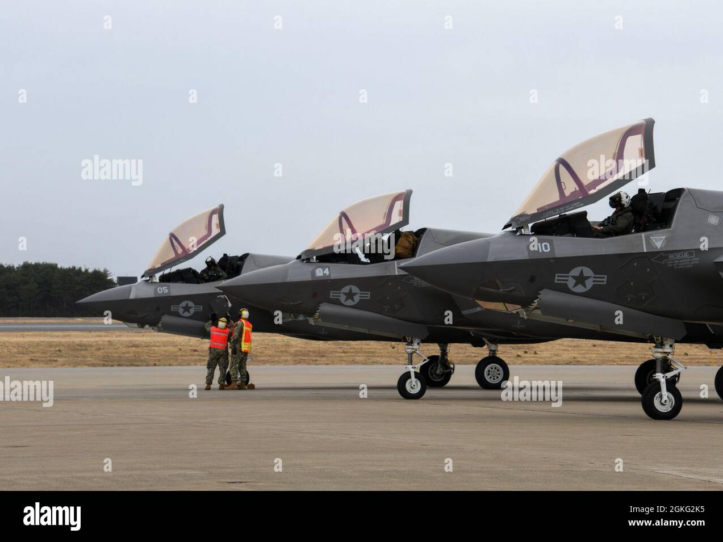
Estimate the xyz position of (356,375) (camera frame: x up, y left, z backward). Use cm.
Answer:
(-324, 16, -3022)

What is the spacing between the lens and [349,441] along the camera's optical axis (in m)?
11.1

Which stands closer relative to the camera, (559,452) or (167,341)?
(559,452)

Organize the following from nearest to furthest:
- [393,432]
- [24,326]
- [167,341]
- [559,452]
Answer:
[559,452]
[393,432]
[167,341]
[24,326]

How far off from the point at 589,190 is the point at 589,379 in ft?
47.1

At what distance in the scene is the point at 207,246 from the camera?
24.7m

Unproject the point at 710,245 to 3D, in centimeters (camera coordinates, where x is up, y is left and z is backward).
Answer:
(37, -508, -1418)

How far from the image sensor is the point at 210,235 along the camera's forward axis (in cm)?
2460

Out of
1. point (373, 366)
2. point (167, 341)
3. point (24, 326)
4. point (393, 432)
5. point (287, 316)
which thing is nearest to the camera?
point (393, 432)

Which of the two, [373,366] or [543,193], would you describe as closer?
[543,193]

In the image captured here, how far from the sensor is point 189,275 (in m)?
24.7

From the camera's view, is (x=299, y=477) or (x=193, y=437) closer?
(x=299, y=477)

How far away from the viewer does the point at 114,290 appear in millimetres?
24673

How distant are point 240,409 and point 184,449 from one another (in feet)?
19.3

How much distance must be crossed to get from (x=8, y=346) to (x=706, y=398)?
32512 mm

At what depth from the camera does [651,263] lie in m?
14.2

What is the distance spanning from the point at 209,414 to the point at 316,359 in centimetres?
2664

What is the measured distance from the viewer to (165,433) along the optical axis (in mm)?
12030

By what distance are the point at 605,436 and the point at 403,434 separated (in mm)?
2422

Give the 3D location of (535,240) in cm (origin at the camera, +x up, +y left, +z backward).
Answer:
(46, -260, -1458)

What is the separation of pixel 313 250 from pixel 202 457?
1166cm

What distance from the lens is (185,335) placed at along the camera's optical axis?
937 inches

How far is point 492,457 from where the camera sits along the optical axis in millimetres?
9629
